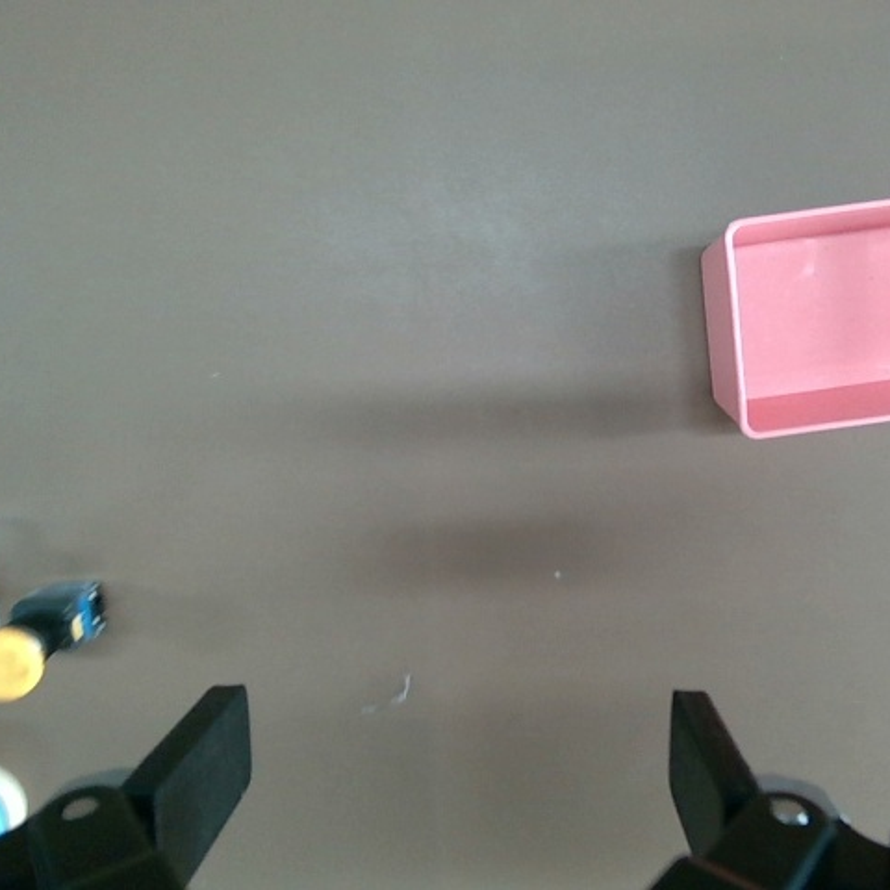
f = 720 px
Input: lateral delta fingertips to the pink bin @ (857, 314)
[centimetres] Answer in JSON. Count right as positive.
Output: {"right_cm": 21.6}
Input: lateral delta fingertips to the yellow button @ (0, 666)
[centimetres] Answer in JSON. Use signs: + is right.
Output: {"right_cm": -25.3}
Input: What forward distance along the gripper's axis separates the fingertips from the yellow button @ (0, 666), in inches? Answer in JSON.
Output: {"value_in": 7.8}
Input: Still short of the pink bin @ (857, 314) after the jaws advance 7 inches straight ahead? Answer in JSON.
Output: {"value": true}
